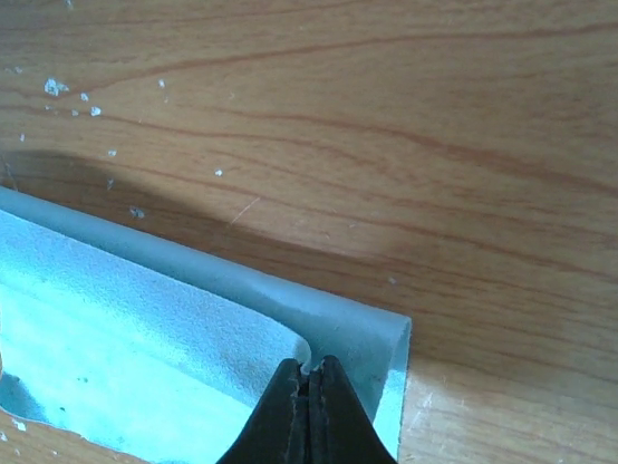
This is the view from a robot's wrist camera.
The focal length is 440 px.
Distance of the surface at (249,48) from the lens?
10.6 centimetres.

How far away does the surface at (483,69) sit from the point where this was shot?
9.1 centimetres.

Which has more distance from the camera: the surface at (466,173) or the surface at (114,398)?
The surface at (114,398).

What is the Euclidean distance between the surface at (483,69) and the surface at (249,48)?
5.5 centimetres.

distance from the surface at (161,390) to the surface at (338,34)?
11.2 centimetres.

